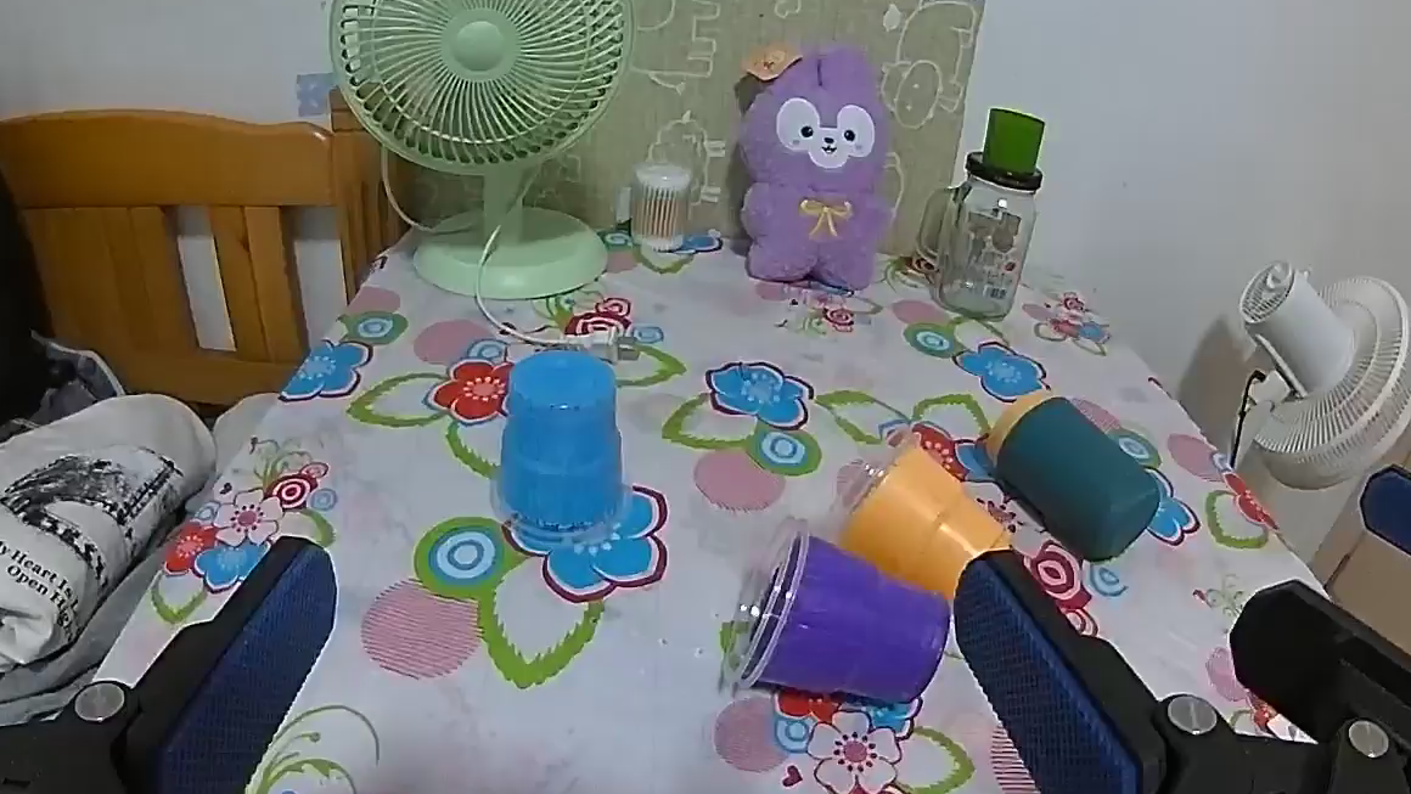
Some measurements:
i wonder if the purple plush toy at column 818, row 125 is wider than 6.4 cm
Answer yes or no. Yes
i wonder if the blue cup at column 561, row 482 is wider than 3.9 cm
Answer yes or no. Yes
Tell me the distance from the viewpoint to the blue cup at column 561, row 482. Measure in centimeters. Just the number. 36.2
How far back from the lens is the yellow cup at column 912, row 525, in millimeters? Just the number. 325
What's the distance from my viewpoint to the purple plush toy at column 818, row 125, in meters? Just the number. 0.638
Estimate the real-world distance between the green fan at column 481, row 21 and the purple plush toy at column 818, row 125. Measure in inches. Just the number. 12.5
